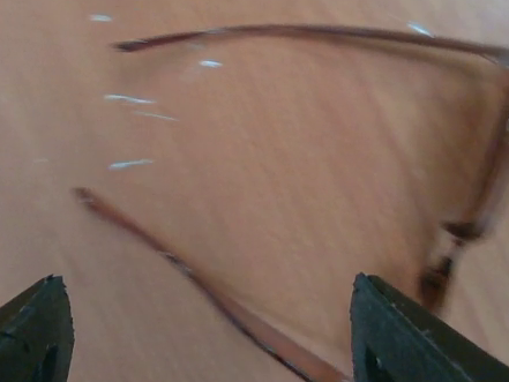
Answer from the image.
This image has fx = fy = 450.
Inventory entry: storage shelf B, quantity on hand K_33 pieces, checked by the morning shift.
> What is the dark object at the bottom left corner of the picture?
It is one of the gripper's fingers.
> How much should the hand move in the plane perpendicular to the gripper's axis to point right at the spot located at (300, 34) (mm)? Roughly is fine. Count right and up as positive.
[+36, +35]
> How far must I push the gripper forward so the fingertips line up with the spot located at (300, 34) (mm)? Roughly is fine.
111
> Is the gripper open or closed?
The gripper is open.
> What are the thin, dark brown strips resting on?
A brown, wood-like surface
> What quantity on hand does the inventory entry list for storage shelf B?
The entry lists K_33 pieces on hand.
